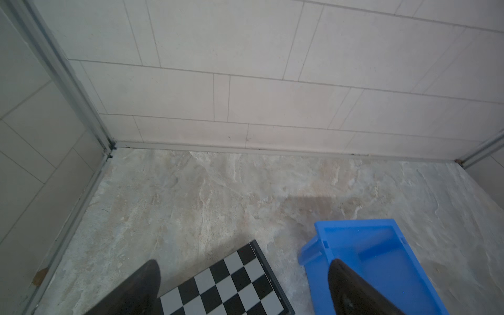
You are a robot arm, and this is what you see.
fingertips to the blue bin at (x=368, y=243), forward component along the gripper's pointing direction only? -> Roughly 7.4 in.
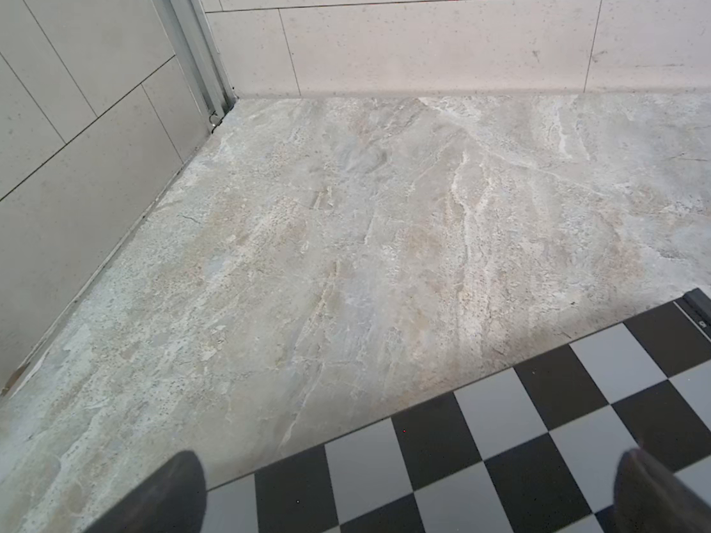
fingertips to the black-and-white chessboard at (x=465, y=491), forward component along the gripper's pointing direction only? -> Roughly 1.1 in.
